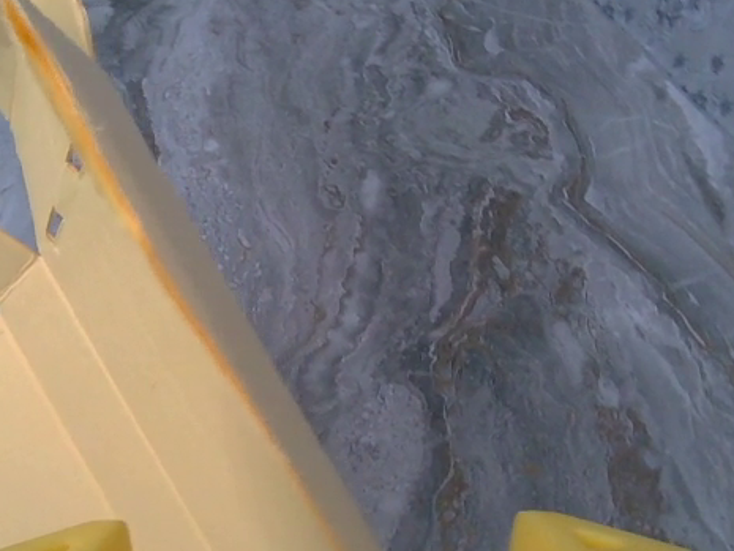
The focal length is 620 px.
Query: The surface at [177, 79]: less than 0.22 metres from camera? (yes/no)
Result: no
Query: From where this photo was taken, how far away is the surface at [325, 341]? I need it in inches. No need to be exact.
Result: 14 inches from the camera.
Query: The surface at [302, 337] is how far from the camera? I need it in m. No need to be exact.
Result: 0.35 metres, roughly.
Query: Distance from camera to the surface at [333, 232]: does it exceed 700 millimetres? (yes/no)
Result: no
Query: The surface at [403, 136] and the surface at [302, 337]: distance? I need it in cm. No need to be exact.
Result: Approximately 17 centimetres.
